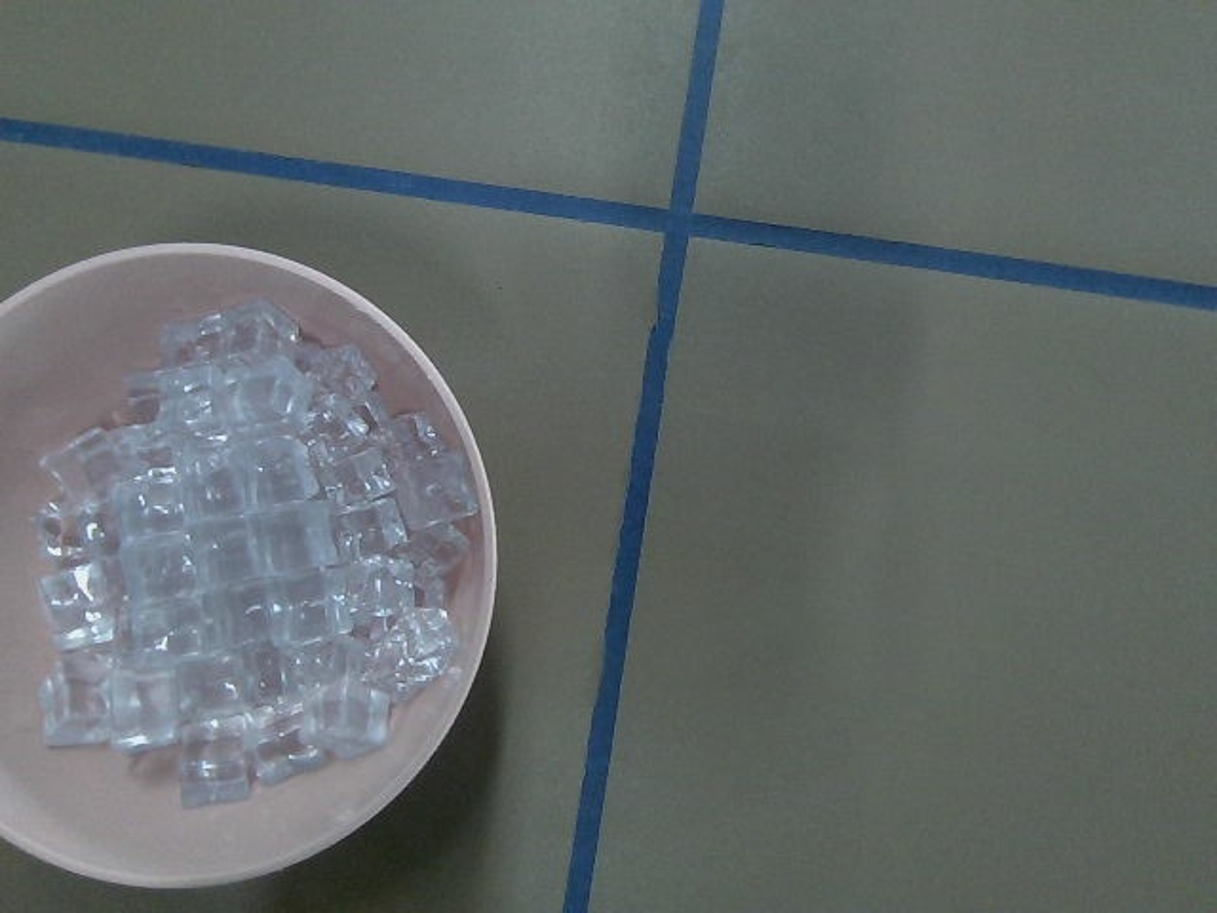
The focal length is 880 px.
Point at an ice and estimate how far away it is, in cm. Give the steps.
Pixel: (213, 769)
Endpoints: (211, 719), (216, 801)
Apparent size = sqrt((216 - 211)^2 + (801 - 719)^2) = 82 px
True size ≈ 2.9 cm
Distance = focal length * true size / apparent size = 880 * 2.9 / 82 = 31.1 cm
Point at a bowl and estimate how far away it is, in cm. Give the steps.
Pixel: (96, 809)
Endpoints: (248, 250), (248, 877)
Apparent size = 877 - 250 = 627 px
True size ≈ 19.6 cm
Distance = focal length * true size / apparent size = 880 * 19.6 / 627 = 27.5 cm
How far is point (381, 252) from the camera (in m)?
0.38
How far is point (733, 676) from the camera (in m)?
0.37
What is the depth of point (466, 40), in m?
0.38
